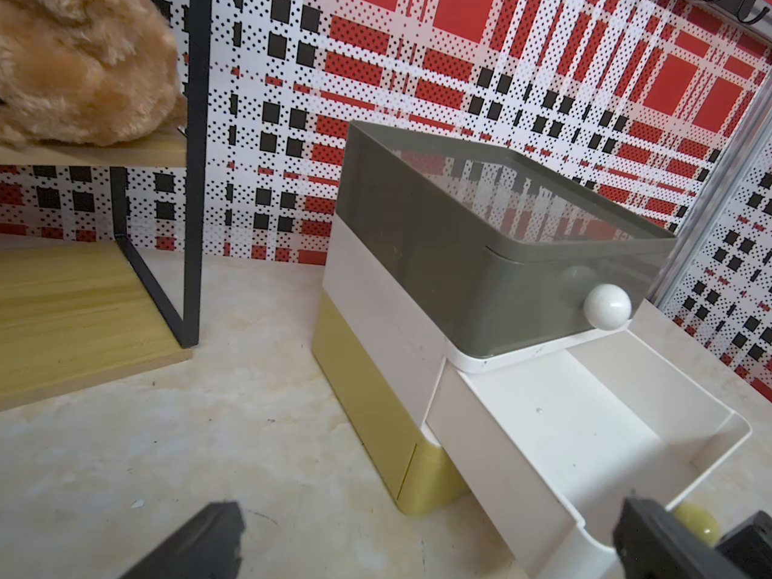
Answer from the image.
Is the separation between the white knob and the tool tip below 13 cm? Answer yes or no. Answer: no
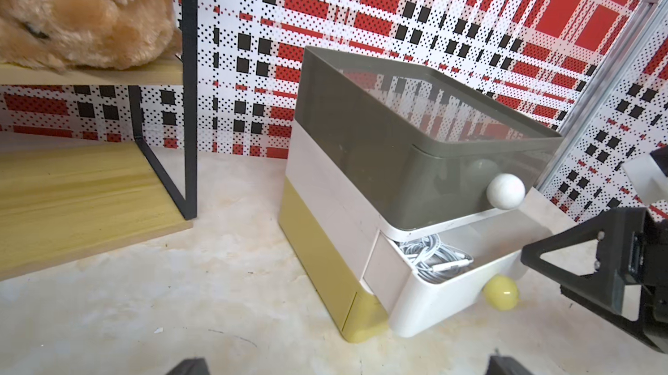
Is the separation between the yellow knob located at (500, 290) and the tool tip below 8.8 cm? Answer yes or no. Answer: no
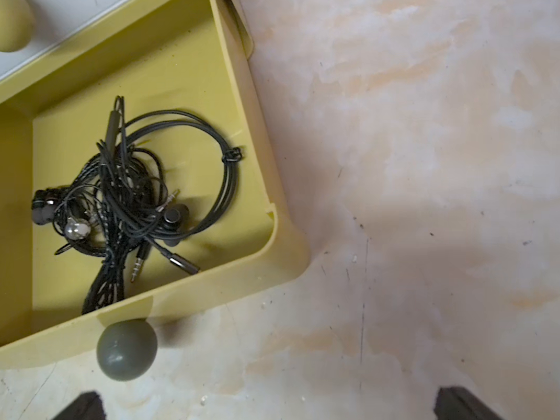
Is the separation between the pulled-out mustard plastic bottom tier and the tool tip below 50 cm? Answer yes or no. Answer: yes
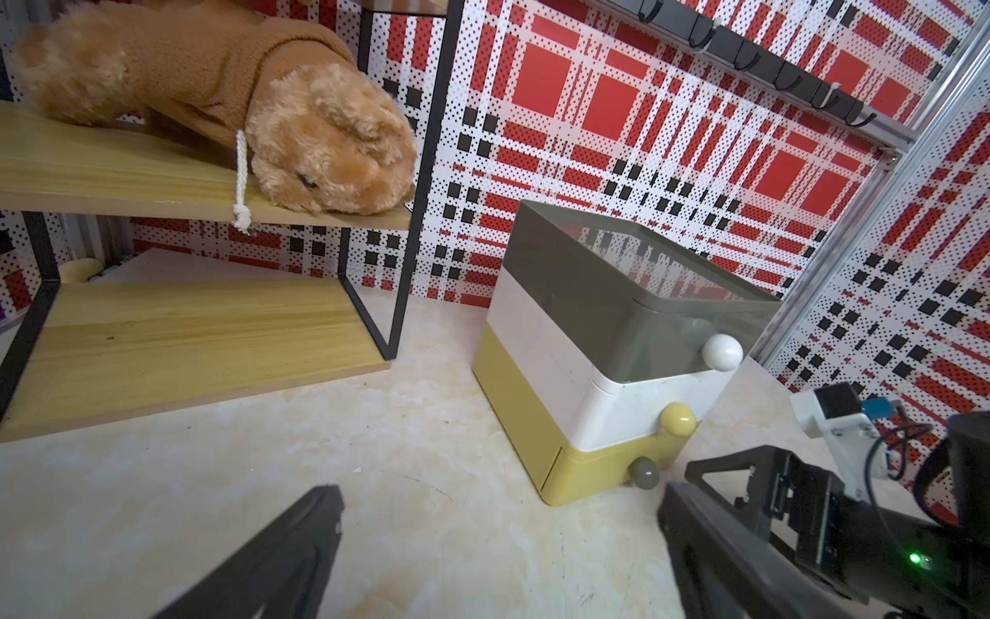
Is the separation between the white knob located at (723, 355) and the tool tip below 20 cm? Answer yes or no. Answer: no
